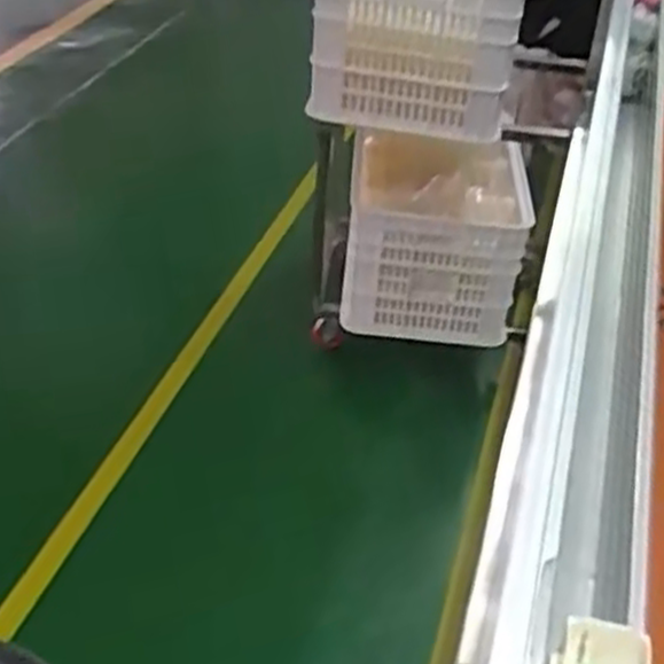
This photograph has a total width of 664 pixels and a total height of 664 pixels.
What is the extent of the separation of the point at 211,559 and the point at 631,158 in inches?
54.28

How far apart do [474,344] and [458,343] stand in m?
0.037

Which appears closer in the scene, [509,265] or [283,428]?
[509,265]

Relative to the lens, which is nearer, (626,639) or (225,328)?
(626,639)

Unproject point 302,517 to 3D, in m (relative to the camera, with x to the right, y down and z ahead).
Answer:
(-0.071, 0.446, 2.138)

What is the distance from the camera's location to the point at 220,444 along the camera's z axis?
2.177 metres

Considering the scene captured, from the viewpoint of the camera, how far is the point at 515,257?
1822 mm

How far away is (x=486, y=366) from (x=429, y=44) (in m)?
0.784

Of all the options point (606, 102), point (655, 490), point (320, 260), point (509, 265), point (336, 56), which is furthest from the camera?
point (320, 260)

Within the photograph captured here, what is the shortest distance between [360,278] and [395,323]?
0.146m

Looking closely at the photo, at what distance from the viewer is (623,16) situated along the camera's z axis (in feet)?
4.278

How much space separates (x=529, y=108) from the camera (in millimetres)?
2791

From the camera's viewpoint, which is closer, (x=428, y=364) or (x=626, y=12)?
(x=626, y=12)

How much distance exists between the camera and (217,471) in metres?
2.160

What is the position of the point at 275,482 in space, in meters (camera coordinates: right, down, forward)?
(-0.135, 0.363, 2.151)

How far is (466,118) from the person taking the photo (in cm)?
164.6

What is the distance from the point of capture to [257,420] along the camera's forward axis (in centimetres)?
220.3

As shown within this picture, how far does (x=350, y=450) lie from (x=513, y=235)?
69.5 cm

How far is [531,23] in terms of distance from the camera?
2.389 metres

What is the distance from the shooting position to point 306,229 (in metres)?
2.299

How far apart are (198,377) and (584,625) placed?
6.005 feet

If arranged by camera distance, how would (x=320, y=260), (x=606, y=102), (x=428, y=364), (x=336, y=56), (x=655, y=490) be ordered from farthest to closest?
(x=320, y=260), (x=428, y=364), (x=336, y=56), (x=606, y=102), (x=655, y=490)

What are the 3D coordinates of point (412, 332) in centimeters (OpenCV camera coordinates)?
(18.3, 0.0, 200.4)
